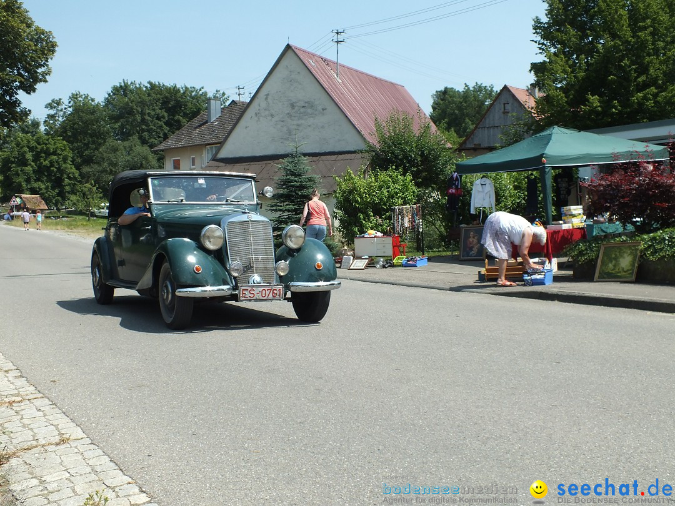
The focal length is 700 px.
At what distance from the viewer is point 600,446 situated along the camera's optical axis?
403cm

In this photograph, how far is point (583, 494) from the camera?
340 centimetres

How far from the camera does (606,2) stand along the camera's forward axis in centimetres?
3050

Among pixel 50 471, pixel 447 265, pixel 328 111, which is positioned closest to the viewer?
pixel 50 471

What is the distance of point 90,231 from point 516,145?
34919mm

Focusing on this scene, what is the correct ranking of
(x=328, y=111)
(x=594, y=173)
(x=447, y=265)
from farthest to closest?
(x=328, y=111)
(x=594, y=173)
(x=447, y=265)

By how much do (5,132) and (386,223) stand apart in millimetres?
25788

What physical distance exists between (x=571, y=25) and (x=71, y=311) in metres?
30.5

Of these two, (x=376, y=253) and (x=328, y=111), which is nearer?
(x=376, y=253)

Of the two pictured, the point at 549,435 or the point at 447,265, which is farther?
the point at 447,265

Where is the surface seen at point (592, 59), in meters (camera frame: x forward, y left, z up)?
(31.16, -11.34, 8.61)

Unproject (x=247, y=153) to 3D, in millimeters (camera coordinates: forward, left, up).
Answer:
(39062, 5040, 5563)

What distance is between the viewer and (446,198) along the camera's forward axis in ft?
63.6

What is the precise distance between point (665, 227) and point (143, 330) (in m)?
9.15

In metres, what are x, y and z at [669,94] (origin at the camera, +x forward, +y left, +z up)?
(29.20, -13.83, 6.64)

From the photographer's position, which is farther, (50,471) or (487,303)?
(487,303)

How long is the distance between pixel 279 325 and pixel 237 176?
256 cm

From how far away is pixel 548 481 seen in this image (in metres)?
3.54

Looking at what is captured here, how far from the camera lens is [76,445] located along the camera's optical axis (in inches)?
170

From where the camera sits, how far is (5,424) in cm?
484

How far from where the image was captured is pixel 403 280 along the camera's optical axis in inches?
555

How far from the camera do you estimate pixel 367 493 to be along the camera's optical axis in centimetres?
346

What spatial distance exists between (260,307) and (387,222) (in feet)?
30.4
